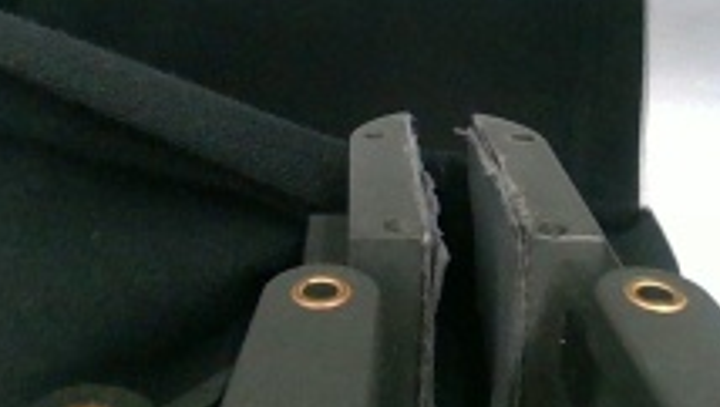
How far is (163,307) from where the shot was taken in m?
0.125

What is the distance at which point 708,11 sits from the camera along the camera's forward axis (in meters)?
0.220

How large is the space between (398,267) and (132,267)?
64 millimetres

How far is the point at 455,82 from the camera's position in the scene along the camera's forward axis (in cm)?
21.2

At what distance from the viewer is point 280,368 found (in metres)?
0.063

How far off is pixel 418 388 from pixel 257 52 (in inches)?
6.29

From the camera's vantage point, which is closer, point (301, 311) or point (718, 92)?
point (301, 311)

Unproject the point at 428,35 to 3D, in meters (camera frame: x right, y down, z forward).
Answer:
(0.021, -0.052, 0.221)

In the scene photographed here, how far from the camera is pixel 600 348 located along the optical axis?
0.232 feet

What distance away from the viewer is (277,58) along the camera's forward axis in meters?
0.222

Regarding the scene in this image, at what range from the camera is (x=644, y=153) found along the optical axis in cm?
19.9

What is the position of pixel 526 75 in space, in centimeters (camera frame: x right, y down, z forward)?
(4.9, -3.8, 21.1)

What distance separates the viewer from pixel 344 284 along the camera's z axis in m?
0.074

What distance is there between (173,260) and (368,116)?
94 millimetres

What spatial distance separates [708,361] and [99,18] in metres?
0.223

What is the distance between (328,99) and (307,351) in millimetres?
155

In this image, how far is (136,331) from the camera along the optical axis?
0.123m

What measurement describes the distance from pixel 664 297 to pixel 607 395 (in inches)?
0.46

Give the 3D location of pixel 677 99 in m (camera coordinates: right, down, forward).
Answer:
(0.092, -0.030, 0.206)

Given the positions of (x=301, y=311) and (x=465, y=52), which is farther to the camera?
(x=465, y=52)
